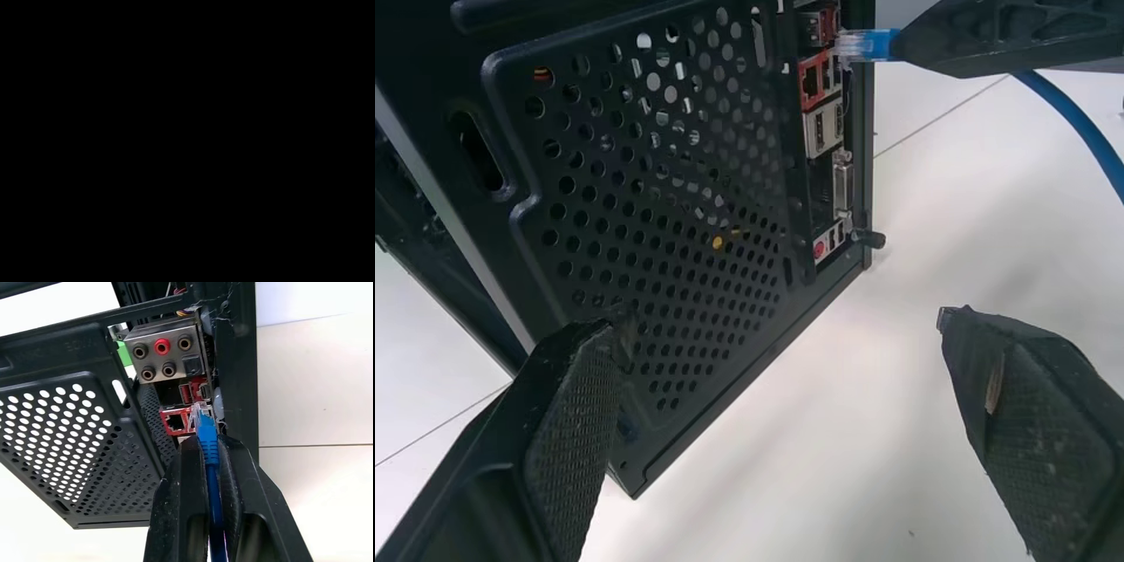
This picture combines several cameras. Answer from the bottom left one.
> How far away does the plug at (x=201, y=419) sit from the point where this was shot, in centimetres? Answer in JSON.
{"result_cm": 10.6}
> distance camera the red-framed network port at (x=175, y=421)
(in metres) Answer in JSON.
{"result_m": 0.142}
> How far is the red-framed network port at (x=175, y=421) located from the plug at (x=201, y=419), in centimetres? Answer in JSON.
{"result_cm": 3.8}
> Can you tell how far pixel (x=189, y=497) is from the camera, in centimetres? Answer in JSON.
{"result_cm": 6.1}
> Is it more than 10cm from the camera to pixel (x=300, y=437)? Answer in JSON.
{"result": true}
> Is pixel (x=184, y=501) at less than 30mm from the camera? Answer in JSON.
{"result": false}
